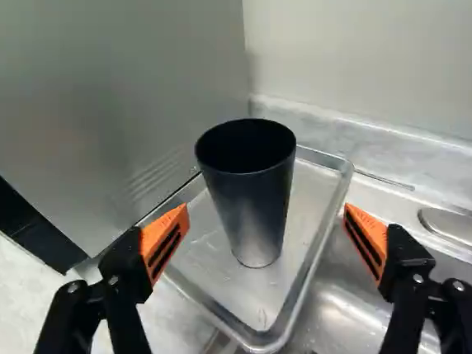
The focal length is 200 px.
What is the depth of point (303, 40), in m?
0.35
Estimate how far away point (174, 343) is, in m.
0.20
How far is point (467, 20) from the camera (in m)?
0.24
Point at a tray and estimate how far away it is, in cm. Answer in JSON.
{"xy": [209, 266], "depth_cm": 24.9}
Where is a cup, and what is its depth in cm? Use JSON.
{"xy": [247, 192], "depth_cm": 15.3}
